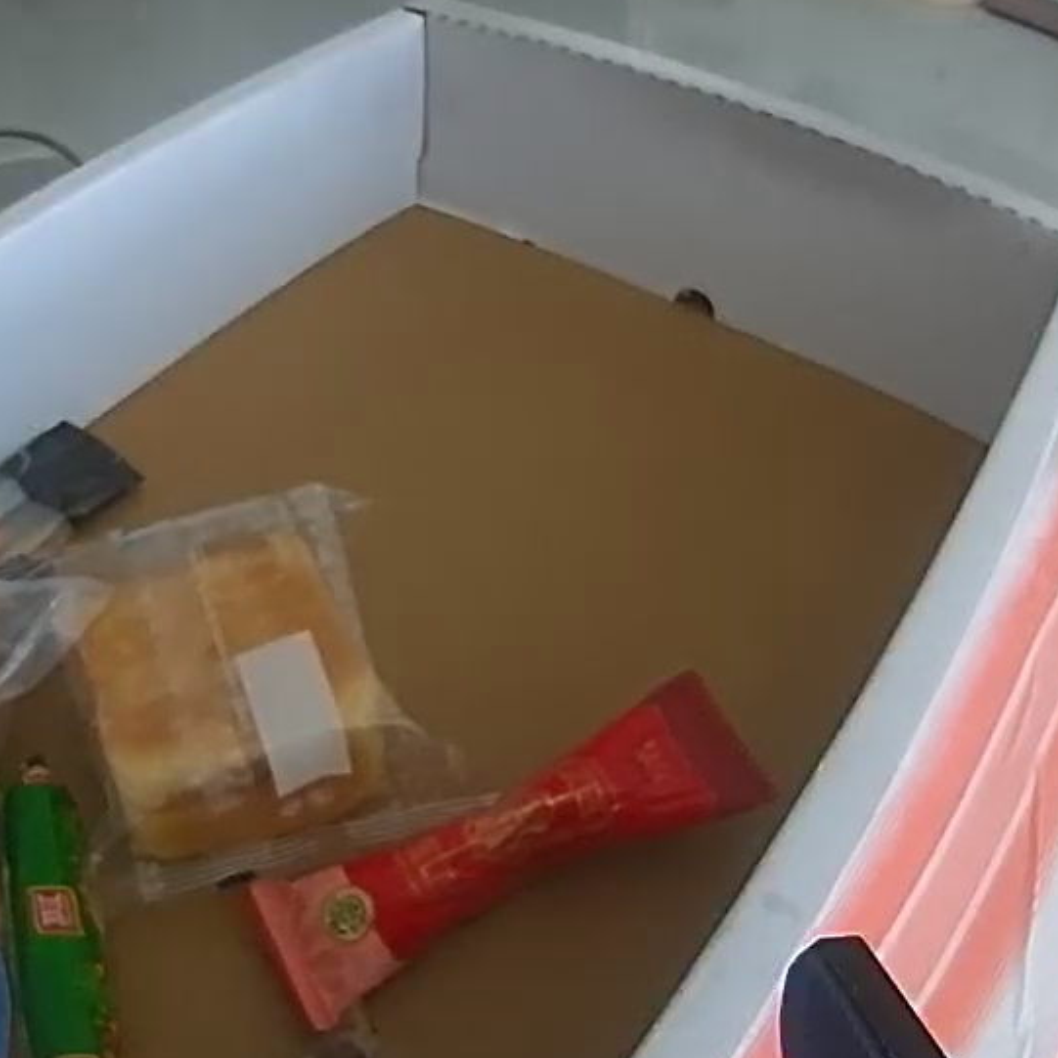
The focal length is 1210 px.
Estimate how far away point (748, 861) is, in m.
0.323
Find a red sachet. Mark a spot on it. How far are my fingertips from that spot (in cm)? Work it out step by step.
Where the fingertips would meet: pixel (389, 961), depth ≈ 12.9 cm
Red sachet: pixel (663, 765), depth ≈ 31.2 cm
Forward = object depth - fingertip depth = 31.2 - 12.9 = 18.3 cm
Right of the fingertips ≈ 7.4 cm
Down from the fingertips ≈ 0.0 cm
Distance = √(forward² + right² + down²) = √(18.3² + 7.4² + 0.0²) = 19.7 cm
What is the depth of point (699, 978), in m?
0.205
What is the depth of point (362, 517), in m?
0.416
